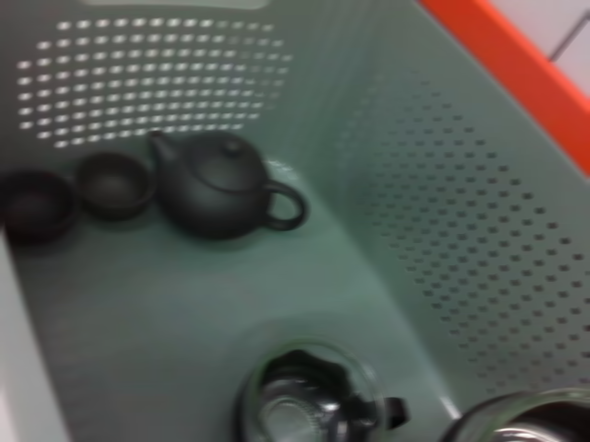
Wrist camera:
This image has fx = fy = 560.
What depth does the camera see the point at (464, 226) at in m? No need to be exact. 0.36 m
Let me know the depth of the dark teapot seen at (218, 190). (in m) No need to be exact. 0.37 m
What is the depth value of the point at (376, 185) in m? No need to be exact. 0.41 m
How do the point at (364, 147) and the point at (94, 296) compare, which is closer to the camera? the point at (94, 296)
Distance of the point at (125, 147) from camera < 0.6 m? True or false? true
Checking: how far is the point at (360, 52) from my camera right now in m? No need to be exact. 0.38 m
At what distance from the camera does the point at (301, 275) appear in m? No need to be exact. 0.41 m
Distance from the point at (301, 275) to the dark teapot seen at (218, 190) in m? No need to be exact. 0.09 m
